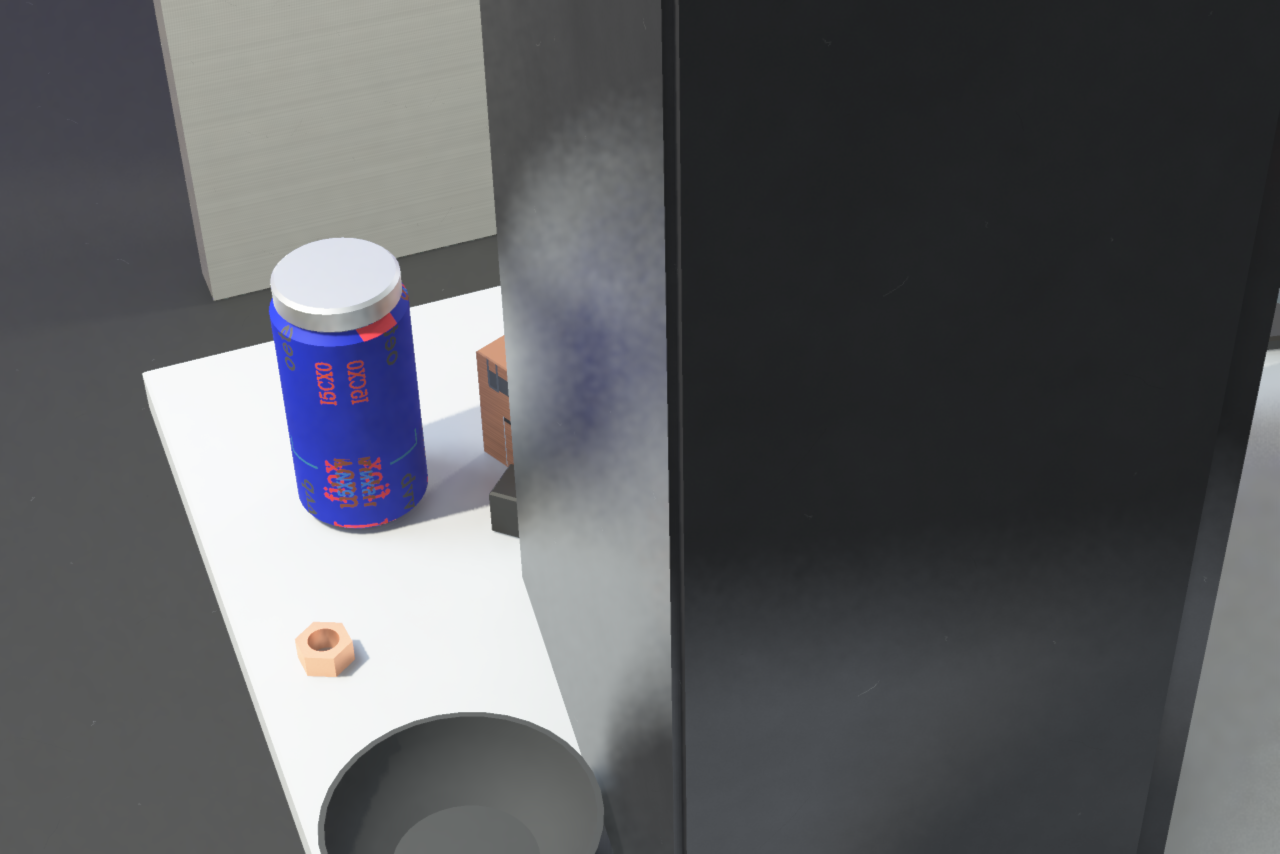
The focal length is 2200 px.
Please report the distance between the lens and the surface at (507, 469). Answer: about 1.188 meters
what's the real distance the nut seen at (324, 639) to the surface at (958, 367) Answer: about 0.491 meters
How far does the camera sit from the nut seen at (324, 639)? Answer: about 1.124 meters
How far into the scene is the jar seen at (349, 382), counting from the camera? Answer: about 1.125 meters
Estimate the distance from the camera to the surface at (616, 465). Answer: about 0.828 meters
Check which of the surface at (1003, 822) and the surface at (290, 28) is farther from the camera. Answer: the surface at (290, 28)
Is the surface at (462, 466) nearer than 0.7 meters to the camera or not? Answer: no
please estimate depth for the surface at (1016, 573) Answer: about 0.803 meters
